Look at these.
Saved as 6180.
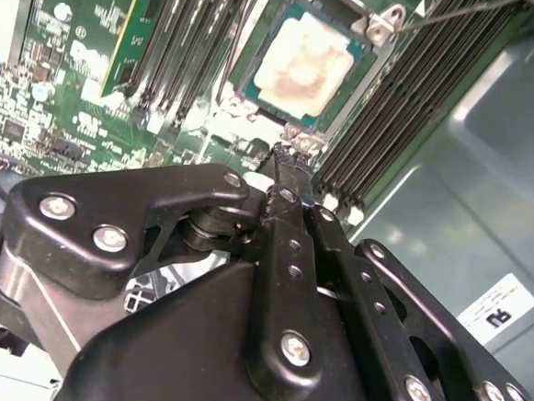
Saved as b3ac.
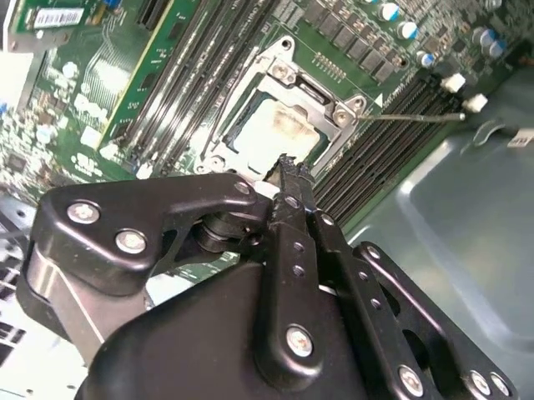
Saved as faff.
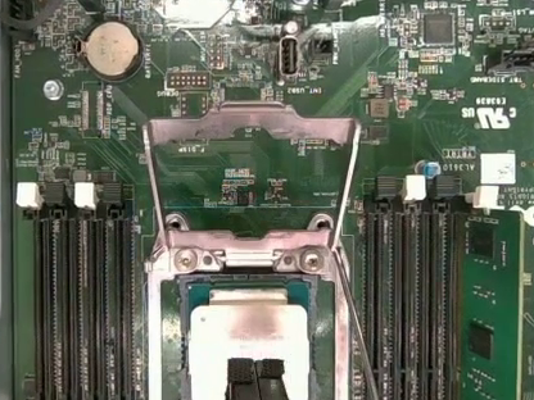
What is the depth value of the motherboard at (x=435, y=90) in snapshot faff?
7.7 in.
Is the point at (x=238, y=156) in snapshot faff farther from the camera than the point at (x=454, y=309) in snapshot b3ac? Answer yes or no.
Yes.
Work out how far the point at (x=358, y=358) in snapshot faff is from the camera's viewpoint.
7.7 in.
